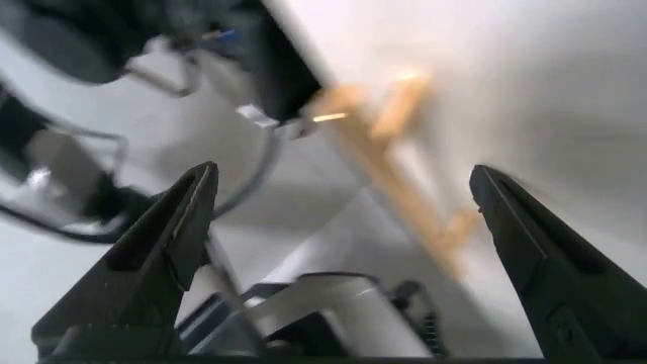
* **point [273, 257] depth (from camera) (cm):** 101.1
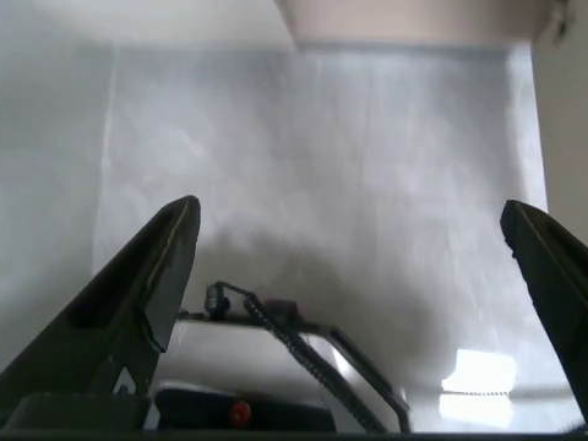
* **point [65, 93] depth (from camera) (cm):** 79.2
